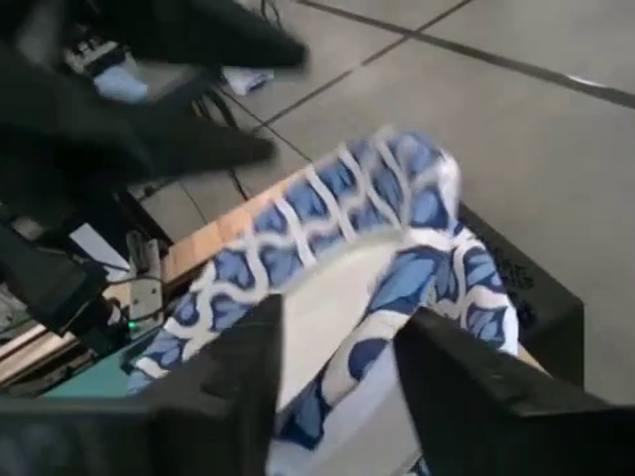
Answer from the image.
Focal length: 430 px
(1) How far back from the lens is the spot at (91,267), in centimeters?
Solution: approx. 52.2 centimeters
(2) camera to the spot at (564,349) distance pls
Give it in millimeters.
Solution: approx. 728 millimeters
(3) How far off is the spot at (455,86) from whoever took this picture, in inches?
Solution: approx. 84.8 inches
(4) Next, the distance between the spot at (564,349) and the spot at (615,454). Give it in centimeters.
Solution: approx. 80.6 centimeters
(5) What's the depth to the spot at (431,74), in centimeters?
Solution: approx. 231.7 centimeters
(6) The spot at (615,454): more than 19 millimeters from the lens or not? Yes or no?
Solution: yes
